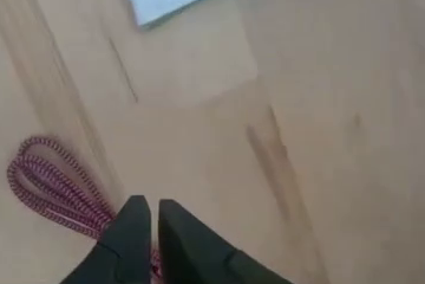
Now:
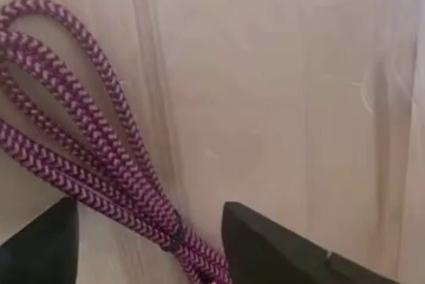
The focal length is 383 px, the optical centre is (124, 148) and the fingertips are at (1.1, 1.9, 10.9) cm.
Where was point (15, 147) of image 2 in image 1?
[34, 204]
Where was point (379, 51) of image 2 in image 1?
[246, 121]
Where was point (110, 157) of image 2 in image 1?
[83, 208]
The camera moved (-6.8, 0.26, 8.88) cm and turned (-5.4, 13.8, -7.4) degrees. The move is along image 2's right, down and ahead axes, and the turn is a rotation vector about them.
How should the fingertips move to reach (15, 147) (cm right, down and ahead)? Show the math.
Same point in image 1: (34, 204)
Lens distortion: small
With the camera's turn undone = (34, 204) rotated by (5.4, -13.8, 7.4) degrees = (-75, 152)
Disparity in x = -75 − 15 = -90 px
Pixels from centre = -75 − 124 = -199 px
Depth = (focal length × move right − pixels from centre × move ahead) ÷ disparity = (383 × (-6.8) − (-199) × 8.88) ÷ (-90) = (-2604.4 − (-1767.12)) ÷ (-90) = -837.28 ÷ (-90) = 9.3 cm
Right of the camera = (x − centre x) × depth ÷ focal length = (15 − 124) × 9.3 ÷ 383 = -2.6 cm
Down from the camera = (y − centre y) × depth ÷ focal length = (147 − 148) × 9.3 ÷ 383 = 0.0 cm
Offset = (right, down, depth) − fingertips = (-2.6, 0.0, 9.3) − (1.1, 1.9, 10.9) = (-3.7, -1.9, -1.6) cm
Between the fingers? no
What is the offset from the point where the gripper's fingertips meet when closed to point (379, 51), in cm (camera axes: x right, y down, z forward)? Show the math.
Same point in image 1: (246, 121)
Lens distortion: small
With the camera's turn undone = (246, 121) rotated by (5.4, -13.8, 7.4) degrees = (155, 96)
Disparity in x = 155 − 379 = -224 px
Pixels from centre = 155 − 124 = 31 px
Depth = (focal length × move right − pixels from centre × move ahead) ÷ disparity = (383 × (-6.8) − 31 × 8.88) ÷ (-224) = (-2604.4 − 275.28) ÷ (-224) = -2879.68 ÷ (-224) = 12.9 cm
Right of the camera = (x − centre x) × depth ÷ focal length = (379 − 124) × 12.9 ÷ 383 = 8.6 cm
Down from the camera = (y − centre y) × depth ÷ focal length = (51 − 148) × 12.9 ÷ 383 = -3.3 cm
Offset = (right, down, depth) − fingertips = (8.6, -3.3, 12.9) − (1.1, 1.9, 10.9) = (7.5, -5.2, 2.0) cm
Between the fingers? no
